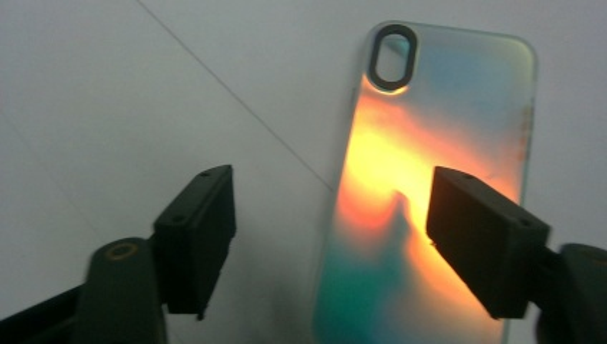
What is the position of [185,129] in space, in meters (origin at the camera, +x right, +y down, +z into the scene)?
(-0.057, -0.020, 0.151)

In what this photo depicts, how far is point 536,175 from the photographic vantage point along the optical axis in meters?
0.134

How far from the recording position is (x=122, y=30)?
164 millimetres

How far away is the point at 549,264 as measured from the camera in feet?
0.211

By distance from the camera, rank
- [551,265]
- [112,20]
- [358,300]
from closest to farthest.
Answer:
[551,265], [358,300], [112,20]

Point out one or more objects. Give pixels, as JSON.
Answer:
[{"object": "phone case", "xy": [430, 194]}]

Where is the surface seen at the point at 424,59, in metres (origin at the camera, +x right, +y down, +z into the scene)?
(0.057, -0.053, 0.146)

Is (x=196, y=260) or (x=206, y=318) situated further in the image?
(x=206, y=318)

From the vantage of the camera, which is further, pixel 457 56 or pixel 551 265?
pixel 457 56

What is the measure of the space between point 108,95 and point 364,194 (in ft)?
0.449

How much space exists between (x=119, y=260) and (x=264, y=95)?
10.5cm

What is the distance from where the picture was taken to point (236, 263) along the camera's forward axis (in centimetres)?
13.7

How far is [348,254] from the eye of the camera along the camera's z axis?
133mm

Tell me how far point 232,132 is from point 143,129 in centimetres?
4.5

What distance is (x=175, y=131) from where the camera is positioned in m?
0.151

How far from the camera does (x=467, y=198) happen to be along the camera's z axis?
7.9 cm

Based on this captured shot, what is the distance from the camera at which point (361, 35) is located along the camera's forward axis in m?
0.153

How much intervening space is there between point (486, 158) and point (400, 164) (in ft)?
0.124
